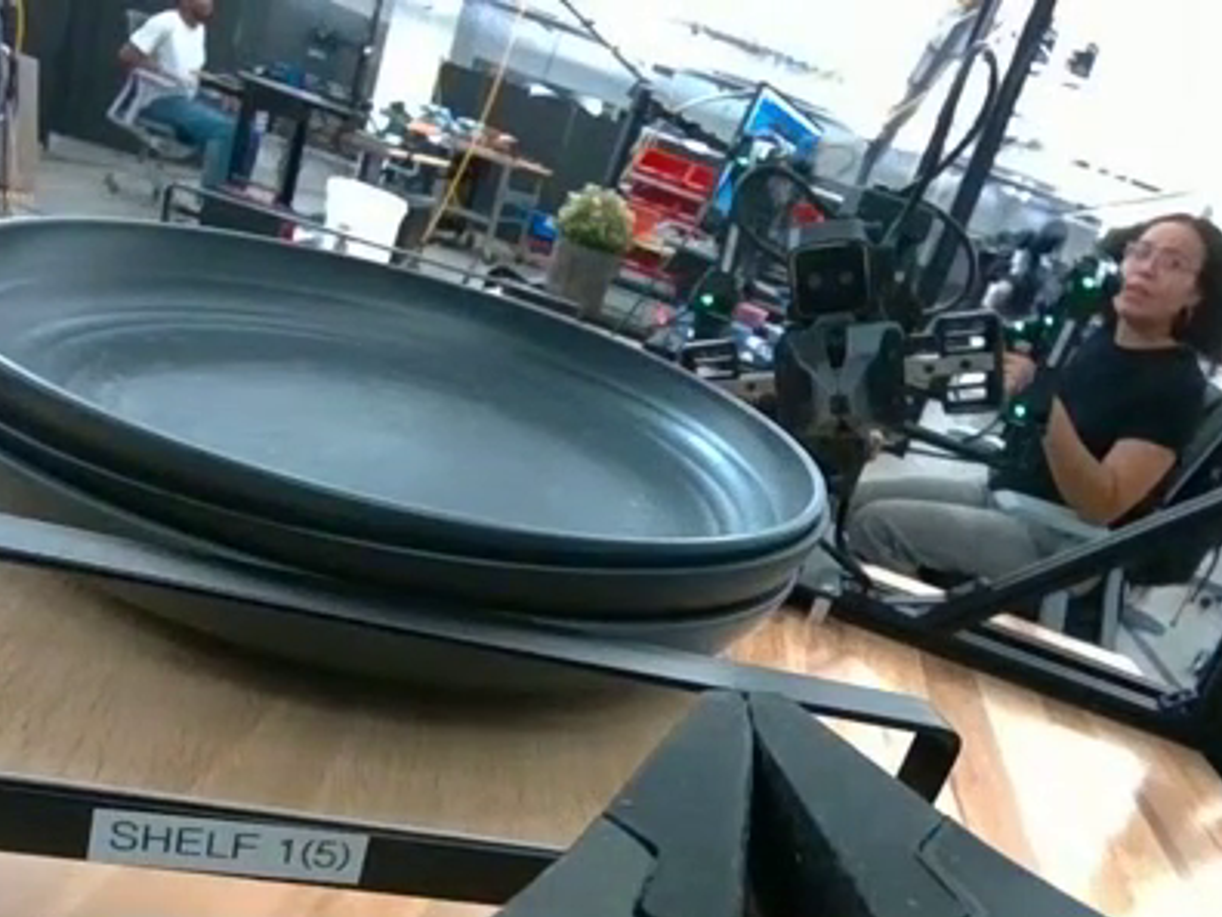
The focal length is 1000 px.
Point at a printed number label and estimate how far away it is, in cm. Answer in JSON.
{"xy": [180, 844], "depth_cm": 14.1}
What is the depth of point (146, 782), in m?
0.142
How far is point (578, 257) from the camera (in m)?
2.153
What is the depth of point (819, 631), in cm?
73.9
